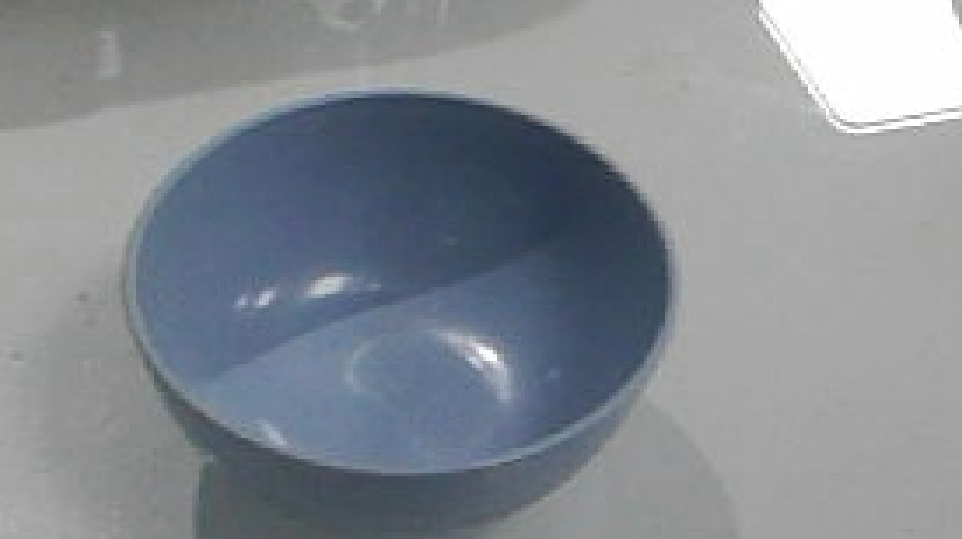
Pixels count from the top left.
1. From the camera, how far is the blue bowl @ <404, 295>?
The blue bowl @ <404, 295> sits about 479 mm away.
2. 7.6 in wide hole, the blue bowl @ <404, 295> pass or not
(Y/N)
Y
